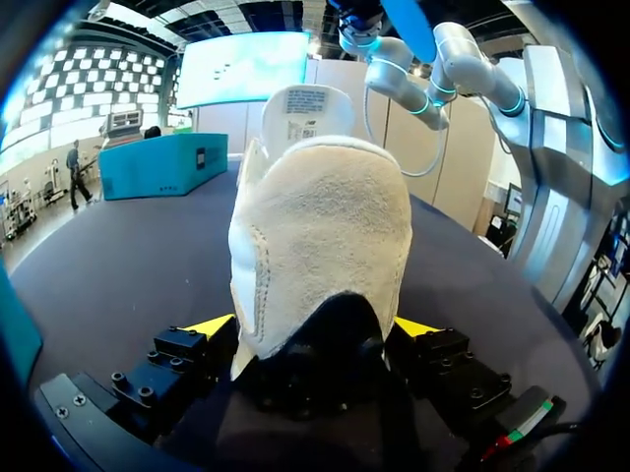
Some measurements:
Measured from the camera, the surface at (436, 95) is 49.7 cm away.
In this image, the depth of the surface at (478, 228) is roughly 223.6 cm.
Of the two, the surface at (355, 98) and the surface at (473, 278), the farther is the surface at (355, 98).
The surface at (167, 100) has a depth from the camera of 411.6 cm.
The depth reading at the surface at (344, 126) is 13.3 cm.
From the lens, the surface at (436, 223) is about 38.7 cm away.
